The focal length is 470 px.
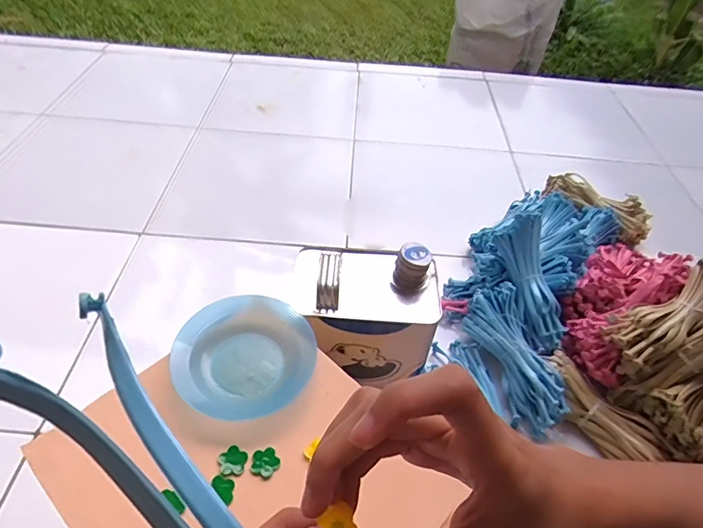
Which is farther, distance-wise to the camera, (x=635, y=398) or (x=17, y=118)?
(x=17, y=118)

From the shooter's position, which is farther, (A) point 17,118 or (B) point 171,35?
(B) point 171,35

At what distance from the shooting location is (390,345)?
21.24 inches

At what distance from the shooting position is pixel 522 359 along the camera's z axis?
0.677m

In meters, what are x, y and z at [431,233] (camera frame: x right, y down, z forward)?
(0.245, -0.093, 1.450)

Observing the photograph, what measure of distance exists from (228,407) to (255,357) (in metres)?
0.054

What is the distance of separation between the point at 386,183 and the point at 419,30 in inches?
49.97

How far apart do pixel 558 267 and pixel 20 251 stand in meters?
1.003

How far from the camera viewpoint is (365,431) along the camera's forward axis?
159 mm

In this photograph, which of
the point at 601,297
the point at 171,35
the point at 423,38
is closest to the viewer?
the point at 601,297

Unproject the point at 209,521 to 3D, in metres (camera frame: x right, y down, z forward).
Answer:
(-0.057, 0.102, 0.188)

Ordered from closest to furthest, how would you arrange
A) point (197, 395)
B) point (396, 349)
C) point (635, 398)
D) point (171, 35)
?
point (197, 395) < point (396, 349) < point (635, 398) < point (171, 35)

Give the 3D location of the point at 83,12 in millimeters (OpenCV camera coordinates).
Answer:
(-1144, -1074, 1996)

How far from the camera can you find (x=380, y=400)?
0.535 feet

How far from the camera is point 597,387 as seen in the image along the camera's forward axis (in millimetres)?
693

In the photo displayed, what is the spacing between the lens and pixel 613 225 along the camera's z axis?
2.959 feet

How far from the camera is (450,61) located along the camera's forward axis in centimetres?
187.4

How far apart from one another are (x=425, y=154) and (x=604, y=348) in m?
0.677

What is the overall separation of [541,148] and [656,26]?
0.895 m

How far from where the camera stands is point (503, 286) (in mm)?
744

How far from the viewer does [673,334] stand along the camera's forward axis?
24.40 inches

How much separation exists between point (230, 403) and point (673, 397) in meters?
0.552

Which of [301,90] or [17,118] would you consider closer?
[17,118]
